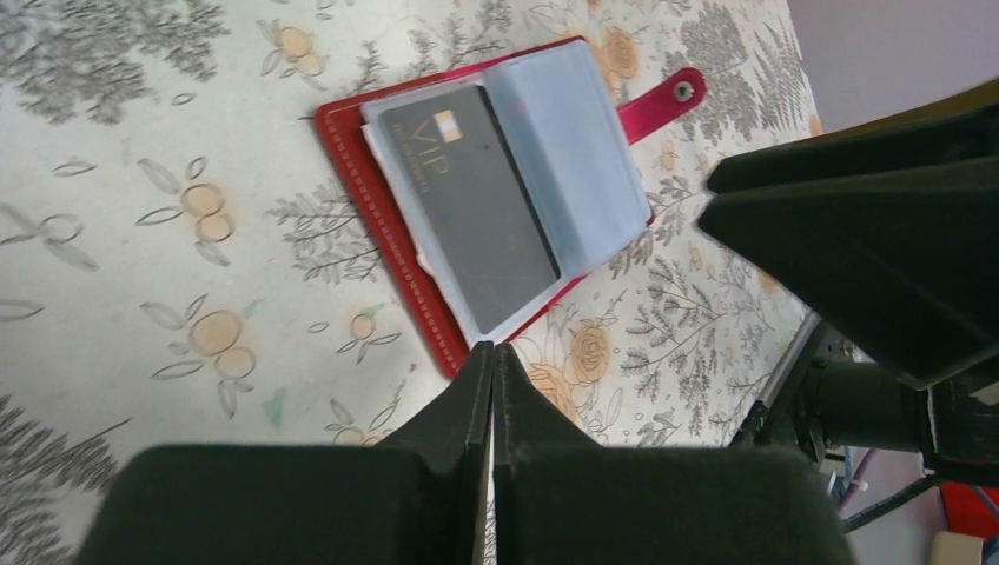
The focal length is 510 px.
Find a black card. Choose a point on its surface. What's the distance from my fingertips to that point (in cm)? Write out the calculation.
Where the fingertips would meet: pixel (494, 351), depth ~ 14.9 cm
Black card: pixel (449, 144), depth ~ 18.5 cm
Ahead = object depth - fingertip depth = 18.5 - 14.9 = 3.6 cm
Right of the fingertips ~ -1.7 cm
Down from the fingertips ~ -7.1 cm
Straight-line distance = sqrt(ahead**2 + right**2 + down**2) = sqrt(3.6**2 + (-1.7)**2 + (-7.1)**2) = 8.1 cm
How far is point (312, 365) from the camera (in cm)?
15.3
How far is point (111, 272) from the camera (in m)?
0.124
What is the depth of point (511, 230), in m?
0.201
